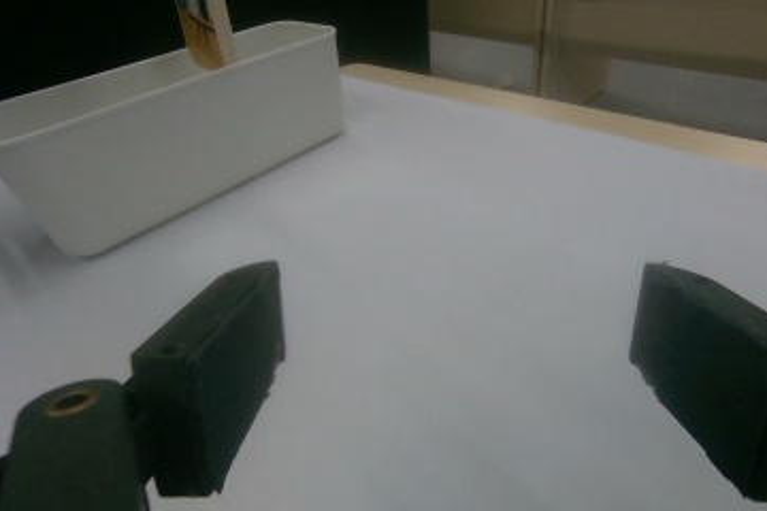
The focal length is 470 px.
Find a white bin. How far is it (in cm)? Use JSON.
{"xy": [111, 147], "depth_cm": 31.0}
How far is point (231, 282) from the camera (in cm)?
8.6
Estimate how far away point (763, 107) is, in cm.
196.6
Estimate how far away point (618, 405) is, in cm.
20.9
